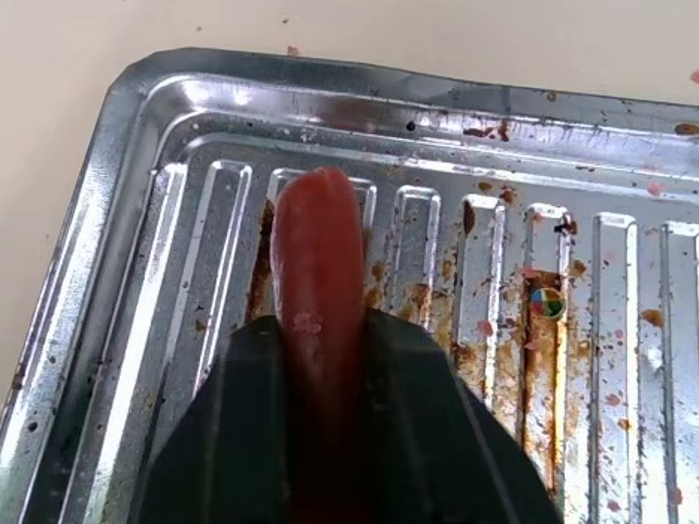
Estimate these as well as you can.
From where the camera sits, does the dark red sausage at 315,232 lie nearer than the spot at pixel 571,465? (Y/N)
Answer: Y
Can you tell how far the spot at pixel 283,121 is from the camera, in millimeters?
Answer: 141 mm
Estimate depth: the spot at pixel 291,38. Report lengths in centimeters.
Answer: 16.5 cm
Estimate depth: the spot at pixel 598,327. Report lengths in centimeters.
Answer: 13.5 cm
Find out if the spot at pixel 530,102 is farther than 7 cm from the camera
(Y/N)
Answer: Y
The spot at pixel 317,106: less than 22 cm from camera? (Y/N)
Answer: Y
